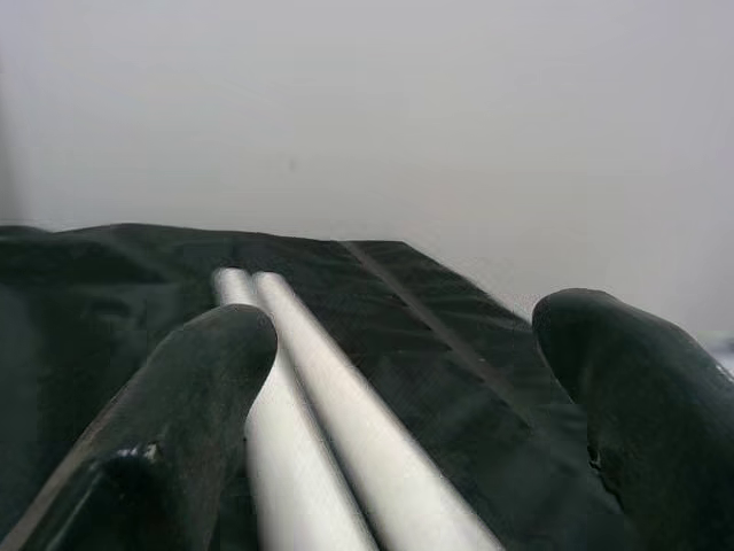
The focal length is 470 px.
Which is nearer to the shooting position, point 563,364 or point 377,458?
point 563,364

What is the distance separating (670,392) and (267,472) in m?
0.18

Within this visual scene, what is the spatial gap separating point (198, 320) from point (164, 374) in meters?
0.02

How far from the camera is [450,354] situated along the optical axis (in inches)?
15.19

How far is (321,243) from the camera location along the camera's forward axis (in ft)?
2.00

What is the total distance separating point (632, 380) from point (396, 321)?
14.71 inches

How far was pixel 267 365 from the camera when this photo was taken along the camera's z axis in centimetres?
9.4

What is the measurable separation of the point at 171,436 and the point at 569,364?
2.73 inches

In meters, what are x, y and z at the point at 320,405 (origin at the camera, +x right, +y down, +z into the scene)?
(-0.025, 0.074, 0.253)

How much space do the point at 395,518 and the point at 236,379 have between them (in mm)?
129

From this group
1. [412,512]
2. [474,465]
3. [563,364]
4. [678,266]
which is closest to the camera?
[563,364]

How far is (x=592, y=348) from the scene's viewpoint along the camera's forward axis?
0.264 ft

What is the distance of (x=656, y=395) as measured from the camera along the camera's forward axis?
2.53 inches

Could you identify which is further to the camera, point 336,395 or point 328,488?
point 336,395

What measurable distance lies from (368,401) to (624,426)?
7.57 inches

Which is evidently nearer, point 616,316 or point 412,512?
point 616,316

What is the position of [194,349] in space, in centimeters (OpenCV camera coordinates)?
(-2.7, 1.3, 7.3)

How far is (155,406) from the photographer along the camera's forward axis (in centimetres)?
6.0

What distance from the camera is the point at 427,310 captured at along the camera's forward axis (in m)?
0.48

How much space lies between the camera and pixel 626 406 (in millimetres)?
69

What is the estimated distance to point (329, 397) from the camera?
0.26 metres

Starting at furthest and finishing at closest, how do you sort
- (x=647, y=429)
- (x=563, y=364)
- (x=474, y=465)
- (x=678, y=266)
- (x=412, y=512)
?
1. (x=678, y=266)
2. (x=474, y=465)
3. (x=412, y=512)
4. (x=563, y=364)
5. (x=647, y=429)

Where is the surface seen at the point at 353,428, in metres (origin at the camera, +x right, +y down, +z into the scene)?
(-0.007, 0.078, 0.228)
